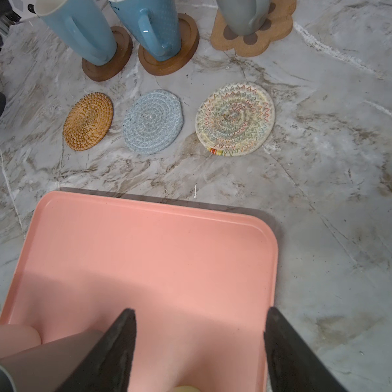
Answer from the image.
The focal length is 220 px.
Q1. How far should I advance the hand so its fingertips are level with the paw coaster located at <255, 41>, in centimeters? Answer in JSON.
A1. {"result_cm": 31.2}

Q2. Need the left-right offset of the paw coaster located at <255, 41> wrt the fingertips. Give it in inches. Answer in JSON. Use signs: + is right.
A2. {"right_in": 3.3}

